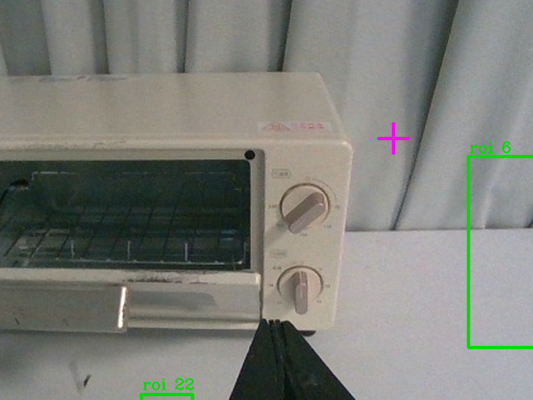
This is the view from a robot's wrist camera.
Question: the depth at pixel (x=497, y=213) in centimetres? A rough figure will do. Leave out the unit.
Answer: 65

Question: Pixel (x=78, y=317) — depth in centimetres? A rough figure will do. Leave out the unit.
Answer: 29

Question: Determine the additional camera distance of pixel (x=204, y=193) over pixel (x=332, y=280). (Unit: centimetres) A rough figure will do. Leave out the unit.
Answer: 17

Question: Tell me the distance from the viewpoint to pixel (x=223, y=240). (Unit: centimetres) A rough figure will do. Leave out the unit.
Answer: 53

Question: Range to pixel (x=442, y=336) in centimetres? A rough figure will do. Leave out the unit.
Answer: 48

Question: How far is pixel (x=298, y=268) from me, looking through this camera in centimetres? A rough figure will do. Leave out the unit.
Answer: 40

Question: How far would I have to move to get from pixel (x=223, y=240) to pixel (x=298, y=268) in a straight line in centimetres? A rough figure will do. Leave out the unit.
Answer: 15

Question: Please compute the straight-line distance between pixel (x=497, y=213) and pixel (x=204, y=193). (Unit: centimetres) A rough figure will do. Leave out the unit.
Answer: 36

